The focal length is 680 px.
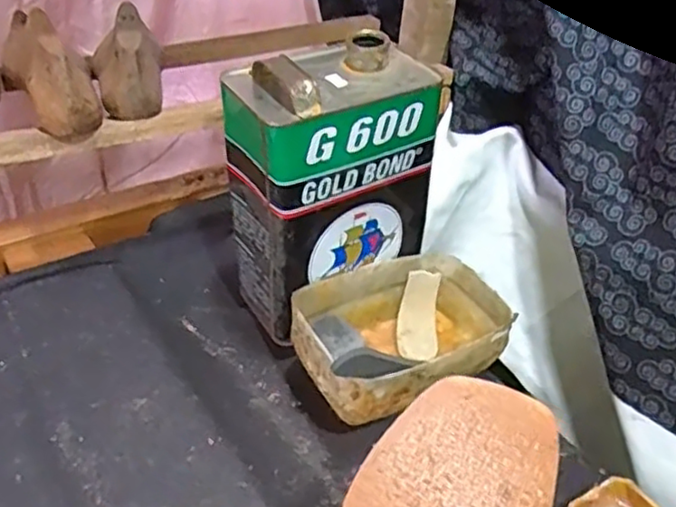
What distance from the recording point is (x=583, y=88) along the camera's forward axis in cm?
65.5

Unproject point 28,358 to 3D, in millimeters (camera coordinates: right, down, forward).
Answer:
(-280, 95, 613)

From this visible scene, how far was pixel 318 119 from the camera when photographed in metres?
0.52

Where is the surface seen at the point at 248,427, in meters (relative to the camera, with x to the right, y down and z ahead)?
(-0.078, 0.151, 0.586)

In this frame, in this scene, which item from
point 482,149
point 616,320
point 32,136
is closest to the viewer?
point 32,136

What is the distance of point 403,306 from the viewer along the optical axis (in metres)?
0.66

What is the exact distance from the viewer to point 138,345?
2.121ft

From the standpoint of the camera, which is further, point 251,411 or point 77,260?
point 77,260

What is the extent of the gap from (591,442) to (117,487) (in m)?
0.58

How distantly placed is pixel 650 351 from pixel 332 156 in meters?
0.36

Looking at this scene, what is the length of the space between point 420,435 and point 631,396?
1.407 ft

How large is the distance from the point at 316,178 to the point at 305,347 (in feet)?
0.46

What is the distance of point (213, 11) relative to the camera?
1.19 meters

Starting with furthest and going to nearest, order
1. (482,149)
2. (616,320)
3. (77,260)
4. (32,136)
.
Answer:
(482,149), (77,260), (616,320), (32,136)

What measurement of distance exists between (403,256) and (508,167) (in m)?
0.24

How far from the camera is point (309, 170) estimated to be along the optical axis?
532 millimetres

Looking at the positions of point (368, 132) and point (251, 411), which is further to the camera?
point (251, 411)

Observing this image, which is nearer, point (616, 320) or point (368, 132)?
point (368, 132)

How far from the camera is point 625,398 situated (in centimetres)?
66.7

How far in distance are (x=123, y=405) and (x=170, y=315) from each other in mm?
140

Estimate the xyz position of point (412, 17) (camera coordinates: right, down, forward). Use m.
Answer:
(0.090, -0.287, 0.825)

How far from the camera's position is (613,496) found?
0.49m

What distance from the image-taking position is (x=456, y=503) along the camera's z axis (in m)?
0.31
